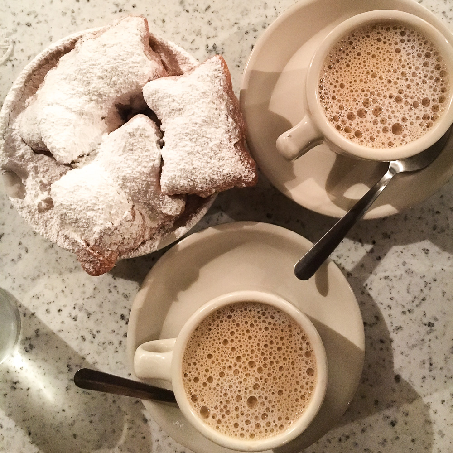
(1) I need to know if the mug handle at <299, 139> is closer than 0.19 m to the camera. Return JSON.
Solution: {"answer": false}
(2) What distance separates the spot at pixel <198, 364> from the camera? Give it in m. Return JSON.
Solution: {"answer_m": 0.338}
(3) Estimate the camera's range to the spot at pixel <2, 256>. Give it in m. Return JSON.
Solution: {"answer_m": 0.406}
